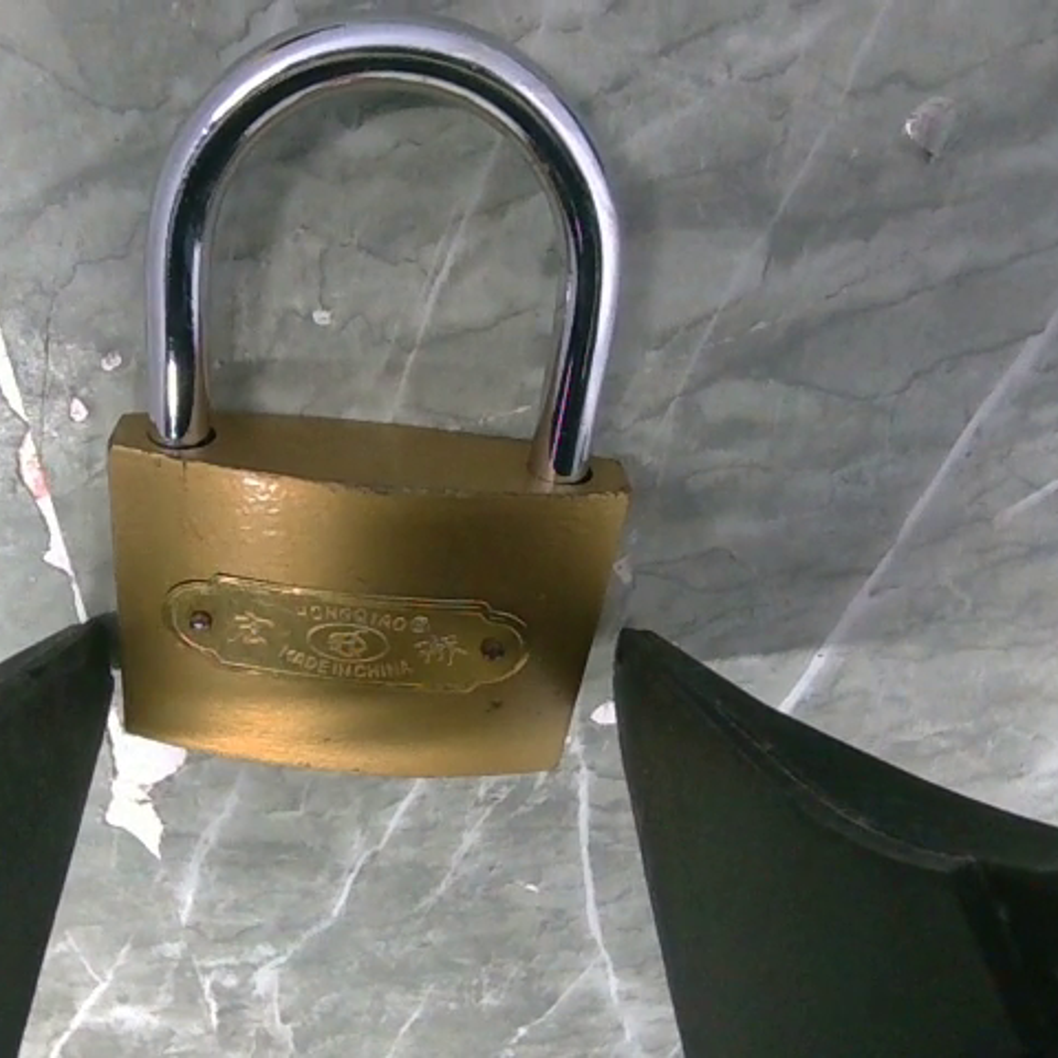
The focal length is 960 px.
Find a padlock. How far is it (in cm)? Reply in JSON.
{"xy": [360, 563], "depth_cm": 12.4}
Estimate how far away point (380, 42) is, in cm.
10.0
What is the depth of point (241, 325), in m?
0.124
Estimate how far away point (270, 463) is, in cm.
12.1
